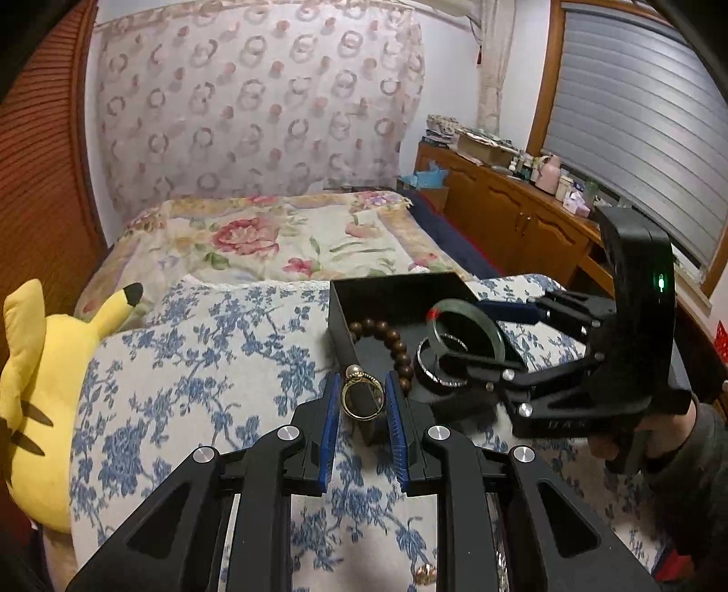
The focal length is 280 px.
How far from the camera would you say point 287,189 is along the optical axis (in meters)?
1.84

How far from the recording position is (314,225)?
1.04 meters

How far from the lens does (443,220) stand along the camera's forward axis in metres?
1.20

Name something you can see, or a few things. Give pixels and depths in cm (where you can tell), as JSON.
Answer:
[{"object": "black box", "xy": [339, 319], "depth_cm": 21.5}, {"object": "thin gold ring", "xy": [361, 395]}, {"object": "yellow plush toy", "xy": [41, 387]}]

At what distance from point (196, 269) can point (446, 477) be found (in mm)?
875

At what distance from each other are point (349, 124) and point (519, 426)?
81.04 inches

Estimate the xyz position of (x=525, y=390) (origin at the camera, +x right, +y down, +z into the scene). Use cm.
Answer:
(8.6, 4.3, 12.7)

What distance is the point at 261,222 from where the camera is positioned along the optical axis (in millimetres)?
1014

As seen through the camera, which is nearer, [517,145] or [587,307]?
[587,307]

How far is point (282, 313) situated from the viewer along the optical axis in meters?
0.28

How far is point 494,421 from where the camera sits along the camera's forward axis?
0.21 metres

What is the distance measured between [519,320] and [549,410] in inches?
4.26

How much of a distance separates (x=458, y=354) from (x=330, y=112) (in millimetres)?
1973

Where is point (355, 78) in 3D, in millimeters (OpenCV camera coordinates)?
(-56, -1568, 1420)

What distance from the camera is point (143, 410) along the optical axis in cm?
17.1

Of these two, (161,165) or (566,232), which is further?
(161,165)

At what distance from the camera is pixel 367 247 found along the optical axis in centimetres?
95.7

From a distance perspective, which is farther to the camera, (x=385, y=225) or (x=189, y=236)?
(x=385, y=225)
